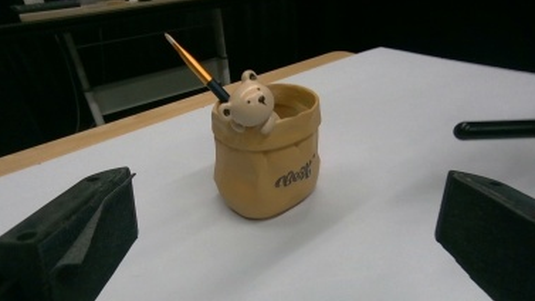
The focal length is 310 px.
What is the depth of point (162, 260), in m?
0.207
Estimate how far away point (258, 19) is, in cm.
214.5
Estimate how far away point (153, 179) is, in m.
0.287
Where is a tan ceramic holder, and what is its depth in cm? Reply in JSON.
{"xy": [267, 163], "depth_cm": 20.4}
